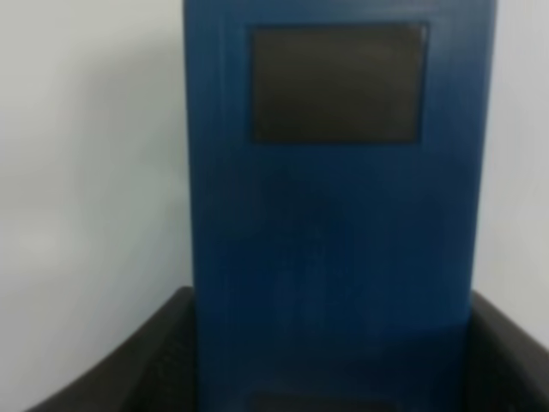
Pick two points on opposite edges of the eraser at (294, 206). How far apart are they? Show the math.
Actual size ≈ 5.1 cm
Endpoints: (191, 206), (477, 206)
Size in pixels = 477 - 191 = 286 px
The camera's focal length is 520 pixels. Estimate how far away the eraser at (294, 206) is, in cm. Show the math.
Depth = focal length * actual size / size in pixels = 520 * 5.1 / 286 = 9.3 cm
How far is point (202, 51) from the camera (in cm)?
9.0
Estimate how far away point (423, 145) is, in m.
0.091
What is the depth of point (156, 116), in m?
0.149
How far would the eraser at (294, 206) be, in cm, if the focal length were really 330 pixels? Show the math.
Depth = focal length * actual size / size in pixels = 330 * 5.1 / 286 = 5.9 cm
